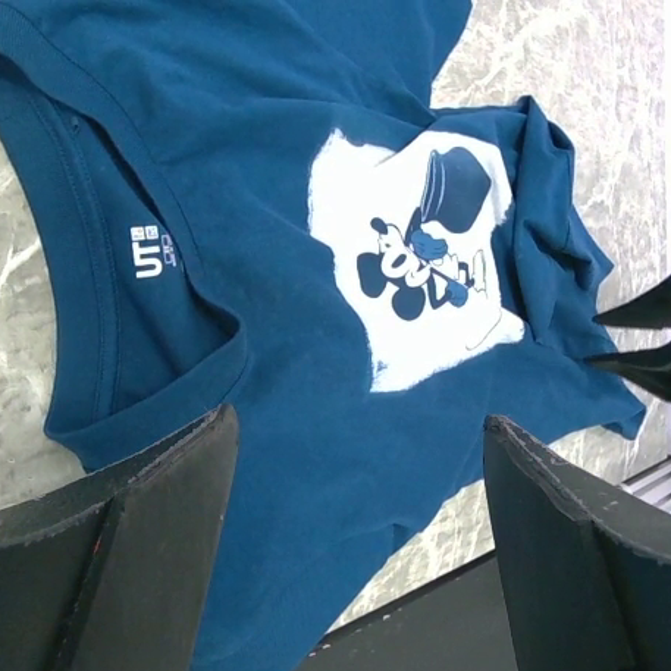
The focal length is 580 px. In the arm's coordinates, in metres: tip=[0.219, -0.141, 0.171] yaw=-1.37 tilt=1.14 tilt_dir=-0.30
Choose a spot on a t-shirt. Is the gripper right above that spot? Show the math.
T-shirt: pixel (284, 241)
Where the gripper would land: (141, 403)
Gap right in the picture ≈ 0.077 m
Gap up in the picture ≈ 0.084 m
Picture right, in the arm's axes = (cos(yaw), sin(yaw)) = (cos(-1.37), sin(-1.37)) = (0.199, -0.980)
Picture up, in the arm's axes = (-sin(yaw), cos(yaw)) = (0.980, 0.199)
Move = gap right · picture right + gap up · picture up = 0.077 · (0.199, -0.980) + 0.084 · (0.980, 0.199) = (0.098, -0.059) m
Goal = tip + move = (0.219, -0.141) + (0.098, -0.059) = (0.317, -0.200) m
Distance to move = √(0.098² + (-0.059)²) = 0.114 m
Lined up (within 0.02 m)? 0.114 ≥ 0.02, so no
